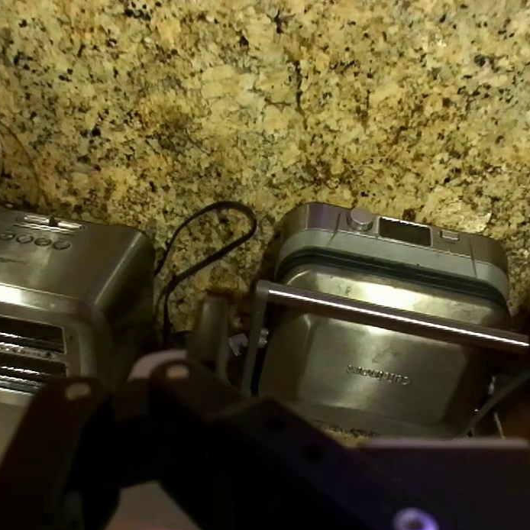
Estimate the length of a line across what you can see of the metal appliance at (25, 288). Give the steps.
Real span ≈ 24.2 cm
Opposite edges: (7, 402), (37, 215)
Span in pixels = √((37 − 7)² + (402 − 215)²) = 189 px
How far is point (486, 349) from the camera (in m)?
0.622
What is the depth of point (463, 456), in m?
0.094
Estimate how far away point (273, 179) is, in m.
0.706
